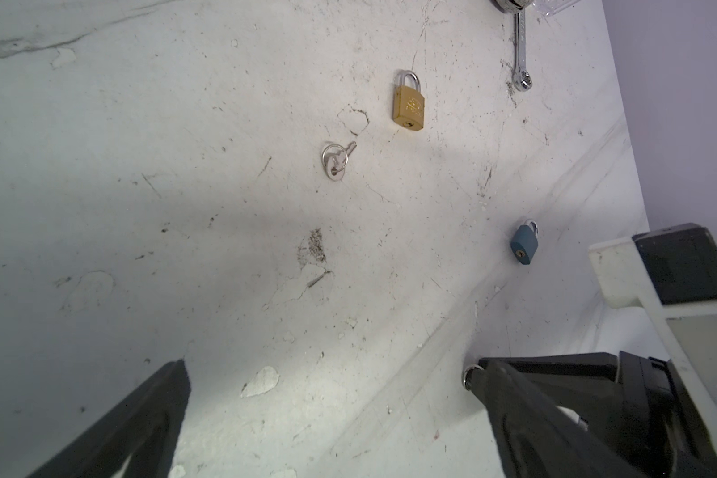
Q: Tell me if the brass padlock @ <408, 108> is on the right or left side of the gripper as shown in the photo.
A: Right.
Q: If the brass padlock @ <408, 108> stays put, which way does the blue padlock @ <524, 242> go to reach it, right or left?
A: Left.
Q: To land on the brass padlock @ <408, 108>, should the blue padlock @ <524, 242> move up or down on screen?
A: Up.
